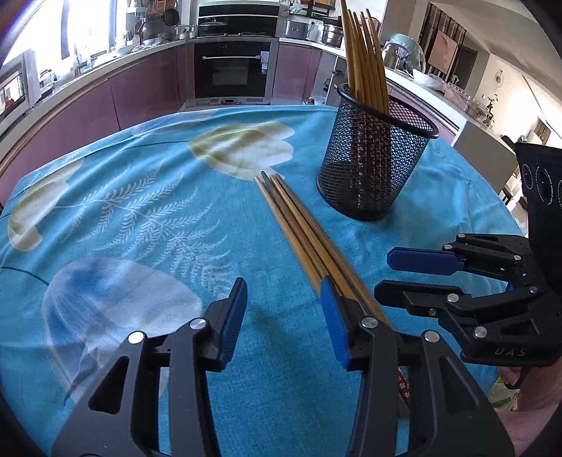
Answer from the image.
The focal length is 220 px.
<question>Point (381, 91) — depth?
A. 8 cm
B. 5 cm
C. 15 cm
D. 2 cm</question>
<answer>C</answer>
<question>Could you check which is nearer to the camera, point (374, 261) or point (465, 189)?
A. point (465, 189)
B. point (374, 261)</question>
<answer>B</answer>
<question>Tell me how far into the scene point (336, 223) sits, measured from the camera.
A. 49 cm
B. 30 cm
C. 18 cm</question>
<answer>C</answer>
<question>Could you estimate how far point (269, 60) is from the camera?
A. 165 cm
B. 722 cm
C. 345 cm
D. 1513 cm</question>
<answer>A</answer>
<question>What is the distance between the camera and point (400, 101)?
A. 27 cm
B. 16 cm</question>
<answer>B</answer>
<question>Give the depth of point (165, 244) relative to the camera.
A. 30 cm
B. 14 cm
C. 62 cm
D. 7 cm</question>
<answer>B</answer>
